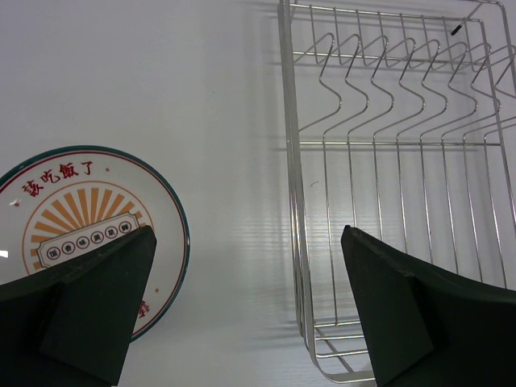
| gripper advance to level with the plate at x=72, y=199 | 4.6in |
| end effector approach offset of the dish rack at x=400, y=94 | 10.8in |
| the dish rack left or right of hand | right |
| sideways move to the plate | 7.1in left |
